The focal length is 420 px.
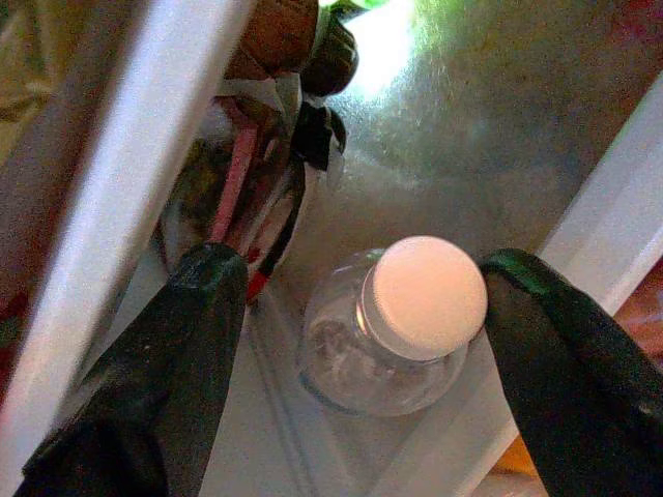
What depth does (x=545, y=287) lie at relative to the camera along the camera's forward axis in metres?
0.079

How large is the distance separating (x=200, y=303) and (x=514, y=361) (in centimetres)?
6.5

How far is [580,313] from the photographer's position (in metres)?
0.071

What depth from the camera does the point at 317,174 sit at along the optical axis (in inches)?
15.07

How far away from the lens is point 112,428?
0.056 metres

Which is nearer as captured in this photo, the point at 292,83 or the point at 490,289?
the point at 490,289

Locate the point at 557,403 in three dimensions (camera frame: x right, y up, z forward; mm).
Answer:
(38, -27, 72)

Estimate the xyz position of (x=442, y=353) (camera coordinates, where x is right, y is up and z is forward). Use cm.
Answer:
(2.4, -2.3, 9.1)

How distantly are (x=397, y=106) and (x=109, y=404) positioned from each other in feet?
1.149

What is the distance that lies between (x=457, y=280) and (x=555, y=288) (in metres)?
0.021

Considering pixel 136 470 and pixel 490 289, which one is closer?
pixel 136 470

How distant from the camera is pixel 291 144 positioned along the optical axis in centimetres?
36.3

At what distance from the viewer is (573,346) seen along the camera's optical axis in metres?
0.067

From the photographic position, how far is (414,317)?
0.089 metres

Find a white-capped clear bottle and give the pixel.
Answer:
(398, 325)

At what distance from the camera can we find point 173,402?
6.1cm

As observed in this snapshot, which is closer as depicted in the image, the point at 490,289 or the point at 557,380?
the point at 557,380

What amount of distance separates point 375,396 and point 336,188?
0.305 m
